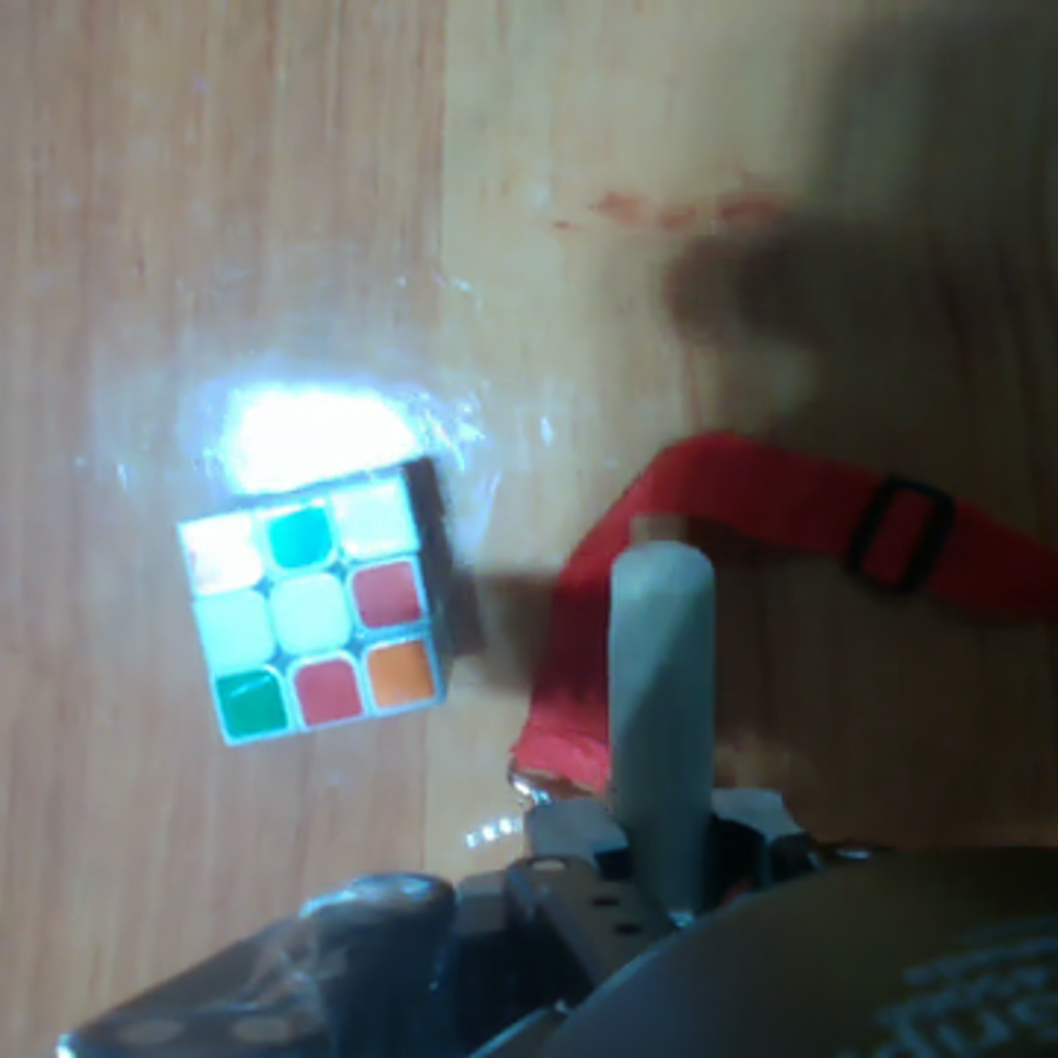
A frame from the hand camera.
[request] What width must the gripper clear to close on the cube located at (318, 583)? (in meters) Digits only.
[reply] 0.059
[request] what depth is the cube located at (318, 583) at
(in meters) Digits only.
[reply] 0.311
[request] How much distance lies between the cube located at (318, 583) and the red strap located at (789, 498), point to point? (in meters) Digits only.
[reply] 0.131
